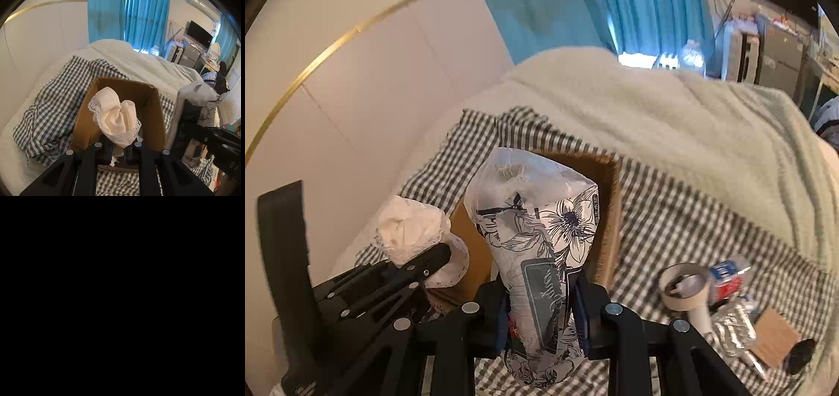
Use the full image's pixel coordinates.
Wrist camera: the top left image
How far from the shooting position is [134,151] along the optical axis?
0.072 m

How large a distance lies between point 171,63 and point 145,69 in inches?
12.98

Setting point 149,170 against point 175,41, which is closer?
point 149,170

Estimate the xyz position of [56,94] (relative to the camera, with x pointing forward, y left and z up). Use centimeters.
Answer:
(30.1, 25.1, 2.5)

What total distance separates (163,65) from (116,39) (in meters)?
0.464

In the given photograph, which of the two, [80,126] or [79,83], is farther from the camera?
[79,83]

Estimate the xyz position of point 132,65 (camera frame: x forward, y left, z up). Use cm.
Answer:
(53.8, -8.1, 21.9)

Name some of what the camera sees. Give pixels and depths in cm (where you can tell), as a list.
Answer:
- cream lace-trimmed cloth [116,114]
- open brown cardboard box [152,114]: 28.3 cm

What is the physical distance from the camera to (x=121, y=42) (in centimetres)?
68.1

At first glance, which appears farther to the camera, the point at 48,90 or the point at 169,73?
the point at 169,73

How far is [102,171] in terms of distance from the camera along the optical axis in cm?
21.5

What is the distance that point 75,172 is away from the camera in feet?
0.163

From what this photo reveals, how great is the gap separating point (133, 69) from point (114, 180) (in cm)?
52.8

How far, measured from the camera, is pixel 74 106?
30.4 cm

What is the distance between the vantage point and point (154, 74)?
1.751 ft

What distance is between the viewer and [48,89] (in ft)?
0.970

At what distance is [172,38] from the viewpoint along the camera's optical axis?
1.465 m

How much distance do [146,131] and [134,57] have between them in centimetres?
51.6
